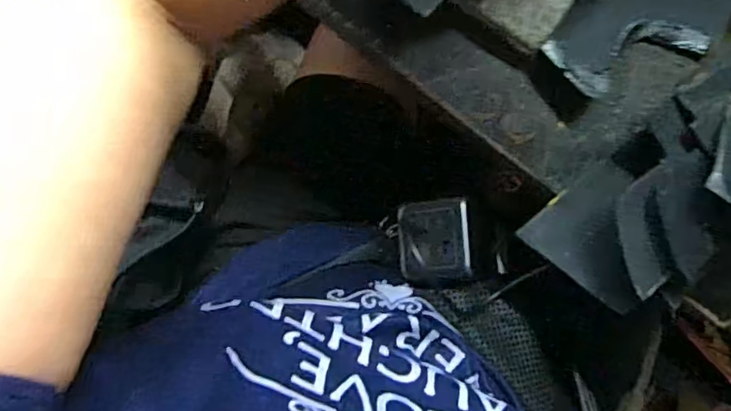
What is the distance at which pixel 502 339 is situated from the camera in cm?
36.7

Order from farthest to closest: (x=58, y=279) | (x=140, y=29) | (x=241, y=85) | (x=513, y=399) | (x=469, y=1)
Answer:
(x=241, y=85)
(x=513, y=399)
(x=469, y=1)
(x=140, y=29)
(x=58, y=279)

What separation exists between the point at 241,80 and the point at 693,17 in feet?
1.245

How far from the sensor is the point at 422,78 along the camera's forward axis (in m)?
0.323

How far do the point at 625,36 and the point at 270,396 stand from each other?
26.4cm

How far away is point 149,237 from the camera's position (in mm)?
470

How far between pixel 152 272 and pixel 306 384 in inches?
10.71

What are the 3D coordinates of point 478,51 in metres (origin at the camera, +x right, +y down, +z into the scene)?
(0.064, -0.087, 0.325)

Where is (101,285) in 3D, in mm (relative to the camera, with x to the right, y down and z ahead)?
(-86, 26, 186)

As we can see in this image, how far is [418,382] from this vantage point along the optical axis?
0.289m

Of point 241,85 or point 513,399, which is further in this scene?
point 241,85

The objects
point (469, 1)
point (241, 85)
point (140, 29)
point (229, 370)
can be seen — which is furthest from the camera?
point (241, 85)

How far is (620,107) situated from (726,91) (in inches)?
2.01

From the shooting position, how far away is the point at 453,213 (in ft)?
1.180

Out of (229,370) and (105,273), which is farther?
(229,370)

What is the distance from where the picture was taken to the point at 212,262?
50.9 cm

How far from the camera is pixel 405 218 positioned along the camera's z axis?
1.221ft

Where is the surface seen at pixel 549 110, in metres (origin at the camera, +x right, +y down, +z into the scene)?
(0.106, -0.055, 0.330)

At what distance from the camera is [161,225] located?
47.2 cm

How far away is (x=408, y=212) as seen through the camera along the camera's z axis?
0.371 m

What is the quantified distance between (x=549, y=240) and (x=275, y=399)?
180mm

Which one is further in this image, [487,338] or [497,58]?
[487,338]

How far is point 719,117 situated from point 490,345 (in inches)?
7.15
